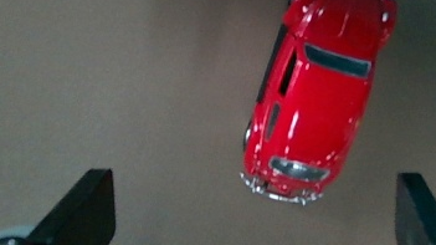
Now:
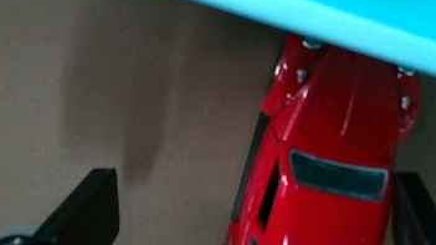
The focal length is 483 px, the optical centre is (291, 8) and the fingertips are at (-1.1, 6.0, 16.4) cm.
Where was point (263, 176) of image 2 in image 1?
[283, 64]
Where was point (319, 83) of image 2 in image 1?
out of view
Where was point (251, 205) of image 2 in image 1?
[273, 84]
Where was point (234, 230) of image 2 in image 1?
[259, 108]
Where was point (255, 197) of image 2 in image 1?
[276, 78]
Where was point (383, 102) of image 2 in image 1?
[369, 15]
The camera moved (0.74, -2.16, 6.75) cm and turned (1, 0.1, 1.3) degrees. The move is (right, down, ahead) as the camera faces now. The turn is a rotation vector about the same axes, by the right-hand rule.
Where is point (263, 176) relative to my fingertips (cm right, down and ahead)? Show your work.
Same point in image 1: (283, 64)
Lens distortion: small
Corrected for the turn = (283, 64) rotated by (-1, -0.1, -1.3) degrees = (284, 73)
Parallax in y = 73 - 176 = -103 px
Pixels from centre = 73 - 8 = 65 px
Depth = (focal length * move down - pixels from centre * move ahead) / parallax = (483 * (-2.16) - 65 * 6.75) / (-103) = (-1043.28 - 438.75) / (-103) = -1482.03 / (-103) = 14.4 cm
Right of the camera = (x - centre x) * depth / focal length = (263 - 291) * 14.4 / 483 = -0.8 cm
Down from the camera = (y - centre y) * depth / focal length = (176 - 8) * 14.4 / 483 = 5.0 cm
Offset = (right, down, depth) - fingertips = (-0.8, 5.0, 14.4) - (-1.1, 6.0, 16.4) = (0.3, -1.0, -2.0) cm
Between the fingers? maybe
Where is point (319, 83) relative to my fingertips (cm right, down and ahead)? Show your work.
Same point in image 1: out of view, so can't triangulate
Depth by eye: about 14.5 cm
Right of the camera = (x - centre x) * depth / focal length = (319 - 291) * 14.5 / 483 = 0.8 cm
Down from the camera = (y - centre y) * depth / focal length = (83 - 8) * 14.5 / 483 = 2.3 cm
Offset = (right, down, depth) - fingertips = (0.8, 2.3, 14.5) - (-1.1, 6.0, 16.4) = (1.9, -3.7, -1.9) cm
Between the fingers? no
